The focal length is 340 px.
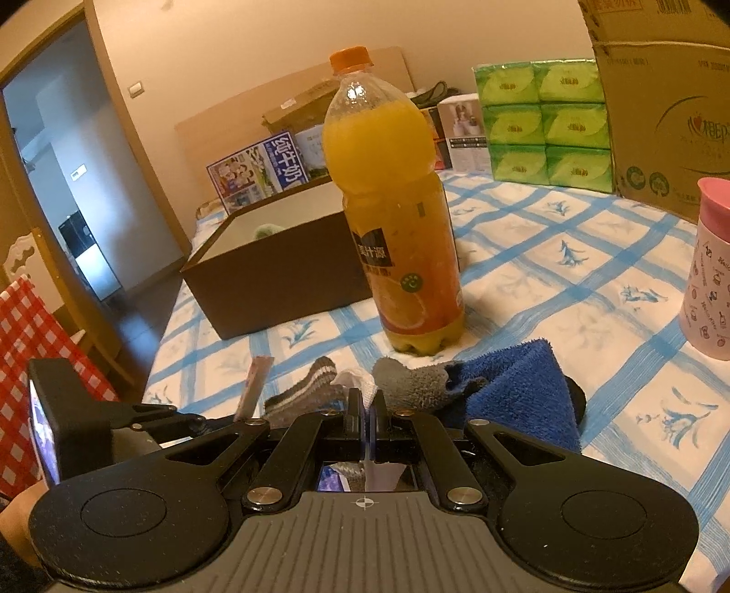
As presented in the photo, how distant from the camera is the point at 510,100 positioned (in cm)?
51.4

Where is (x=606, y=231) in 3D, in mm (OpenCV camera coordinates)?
(336, -116, 378)

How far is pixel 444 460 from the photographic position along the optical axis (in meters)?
0.072

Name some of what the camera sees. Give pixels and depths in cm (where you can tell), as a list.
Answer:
- striped sock (310,387): 27.9 cm
- grey sock (415,381): 18.4 cm
- brown open box (273,273): 40.0 cm
- pink cup (709,268)
- orange juice bottle (401,219): 24.9 cm
- blue towel (520,387): 15.3 cm

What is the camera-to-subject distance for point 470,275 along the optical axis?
0.399 meters

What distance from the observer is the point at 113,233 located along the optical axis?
237.5 cm

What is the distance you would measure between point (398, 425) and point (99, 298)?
3621 mm

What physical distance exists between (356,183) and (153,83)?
187.0 cm

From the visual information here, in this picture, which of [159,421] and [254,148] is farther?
[254,148]

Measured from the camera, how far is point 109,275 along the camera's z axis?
2.553m

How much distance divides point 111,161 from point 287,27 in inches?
74.17

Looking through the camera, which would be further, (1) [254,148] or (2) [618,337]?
(1) [254,148]

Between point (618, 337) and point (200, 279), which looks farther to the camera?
point (200, 279)

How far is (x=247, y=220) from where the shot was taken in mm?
598

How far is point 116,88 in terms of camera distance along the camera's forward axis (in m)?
1.158

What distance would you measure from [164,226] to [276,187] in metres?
2.136

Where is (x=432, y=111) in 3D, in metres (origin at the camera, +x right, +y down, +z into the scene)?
(0.169, -0.505, 0.728)

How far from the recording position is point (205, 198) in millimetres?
1609
